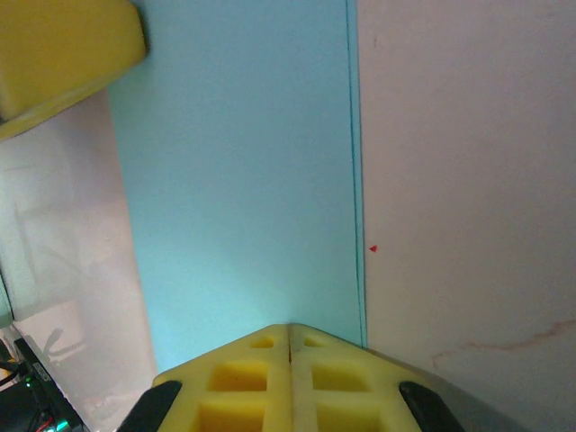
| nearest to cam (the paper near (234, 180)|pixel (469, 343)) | Pixel (469, 343) |
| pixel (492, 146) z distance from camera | 0.051m |
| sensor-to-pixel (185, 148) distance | 0.102m |
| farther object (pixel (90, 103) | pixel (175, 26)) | Pixel (90, 103) |
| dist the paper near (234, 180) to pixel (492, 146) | 0.060m |
